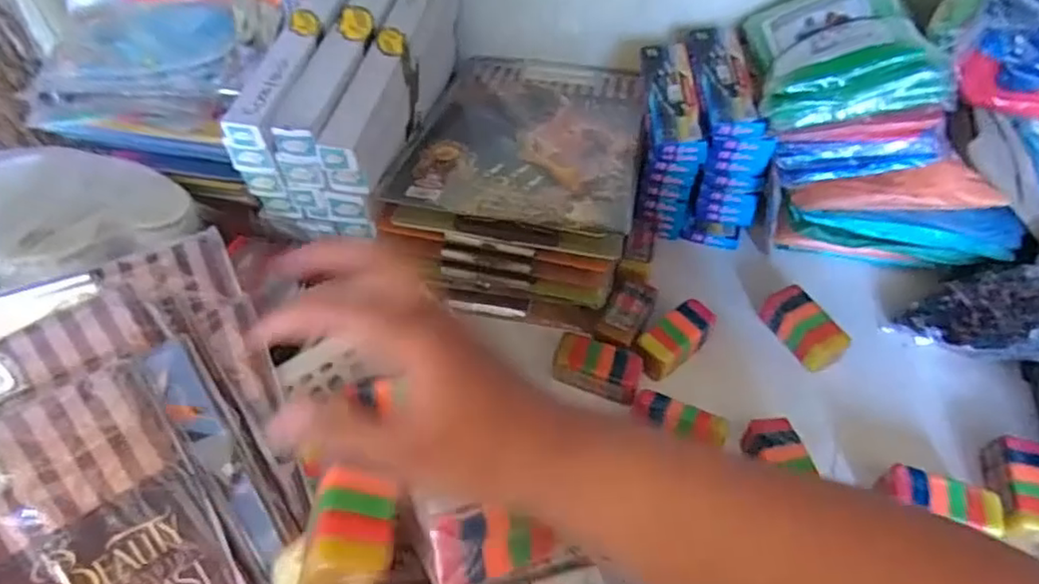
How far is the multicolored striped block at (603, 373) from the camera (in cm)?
57.7
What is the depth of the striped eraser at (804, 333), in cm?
61.2
